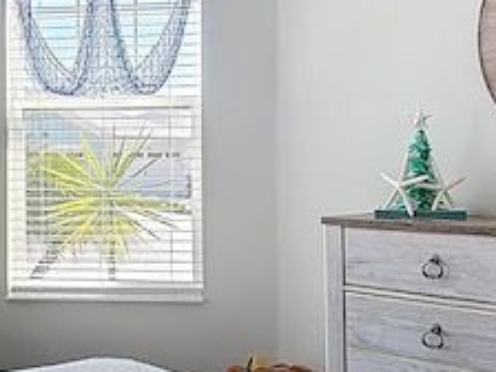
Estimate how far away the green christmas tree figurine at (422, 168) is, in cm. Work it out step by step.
Edges: (420, 114), (420, 217)
Physical size: about 33.9 cm
Apparent size = 217 - 114 = 103 px
Focal length: about 950 px
Distance from the camera = focal length * physical size / apparent size = 950 * 33.9 / 103 = 312.7 cm
